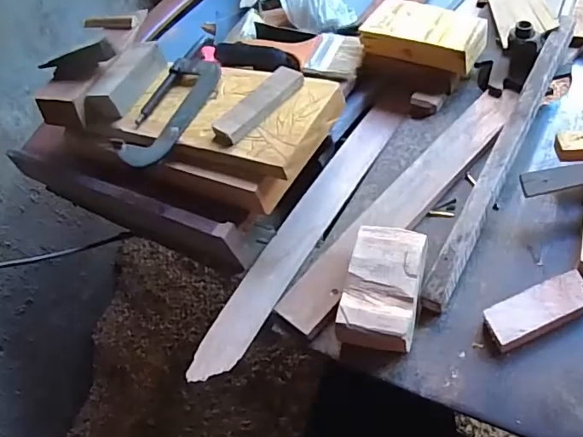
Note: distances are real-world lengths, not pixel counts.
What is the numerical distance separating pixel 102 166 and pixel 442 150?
39.7 cm

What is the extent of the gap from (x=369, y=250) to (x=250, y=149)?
14.8 centimetres

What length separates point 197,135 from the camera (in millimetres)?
526

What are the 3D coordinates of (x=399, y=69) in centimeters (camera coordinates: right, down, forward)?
(12.1, -17.9, 59.9)

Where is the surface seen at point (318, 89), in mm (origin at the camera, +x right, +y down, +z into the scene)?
(22, -127, 506)

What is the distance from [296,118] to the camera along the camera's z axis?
19.21 inches

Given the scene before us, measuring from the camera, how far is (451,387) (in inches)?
15.21

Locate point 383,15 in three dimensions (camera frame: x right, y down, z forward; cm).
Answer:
(9.8, -24.3, 58.8)

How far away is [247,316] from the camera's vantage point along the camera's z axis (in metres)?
0.49

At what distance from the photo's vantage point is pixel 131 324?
121.9 centimetres

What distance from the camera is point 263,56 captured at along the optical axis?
0.61 meters

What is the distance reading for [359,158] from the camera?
567 mm

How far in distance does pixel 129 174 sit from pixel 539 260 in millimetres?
448

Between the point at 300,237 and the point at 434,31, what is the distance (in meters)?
0.27

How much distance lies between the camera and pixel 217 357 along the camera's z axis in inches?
18.58

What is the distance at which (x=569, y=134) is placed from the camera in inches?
17.02
